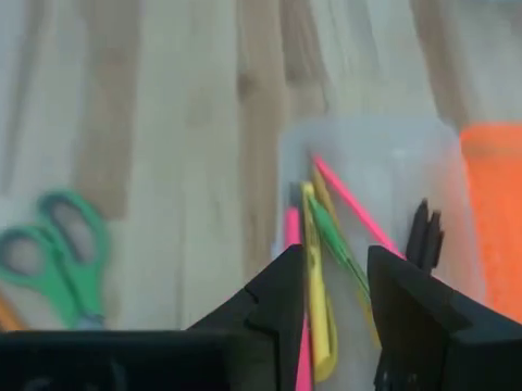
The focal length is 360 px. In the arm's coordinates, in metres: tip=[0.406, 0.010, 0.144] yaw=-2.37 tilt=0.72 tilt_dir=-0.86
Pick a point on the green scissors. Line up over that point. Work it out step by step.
Green scissors: at (66, 278)
Going straight down, the gripper lands at: (308, 300)
Error right in the picture ≈ -0.169 m
Error up in the picture ≈ 0.014 m
Picture right, in the arm's axes = (cos(yaw), sin(yaw)) = (cos(-2.37), sin(-2.37)) = (-0.717, -0.697)
Picture up, in the arm's axes = (-sin(yaw), cos(yaw)) = (0.697, -0.717)
Move = error right · picture right + error up · picture up = -0.169 · (-0.717, -0.697) + 0.014 · (0.697, -0.717) = (0.131, 0.108) m
New position = tip + move = (0.406, 0.010) + (0.131, 0.108) = (0.537, 0.118) m
Distance to move = √(0.131² + 0.108²) = 0.170 m
Lined up to begin with (within 0.02 m)? 0.170 ≥ 0.02, so no
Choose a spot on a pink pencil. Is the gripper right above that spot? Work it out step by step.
Pink pencil: at (291, 222)
Going straight down, the gripper lands at: (308, 300)
Error right in the picture ≈ -0.012 m
Error up in the picture ≈ 0.052 m
Picture right, in the arm's axes = (cos(yaw), sin(yaw)) = (cos(-2.37), sin(-2.37)) = (-0.717, -0.697)
Picture up, in the arm's axes = (-sin(yaw), cos(yaw)) = (0.697, -0.717)
Move = error right · picture right + error up · picture up = -0.012 · (-0.717, -0.697) + 0.052 · (0.697, -0.717) = (0.045, -0.029) m
New position = tip + move = (0.406, 0.010) + (0.045, -0.029) = (0.451, -0.019) m
Distance to move = √(0.045² + (-0.029)²) = 0.054 m
Lined up (within 0.02 m)? 0.054 ≥ 0.02, so no
